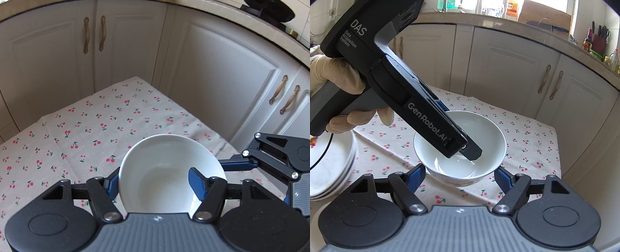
[INFO] point-to-point distance the white bowl at x=170, y=170–point x=233, y=129: 25.4 inches
[INFO] camera-to-table stand white cabinet doors at x=211, y=76 distance: 26.0 inches
[INFO] point x=223, y=88 camera distance: 25.6 inches
[INFO] the white bowl at x=170, y=170 depth estimate: 6.8 inches
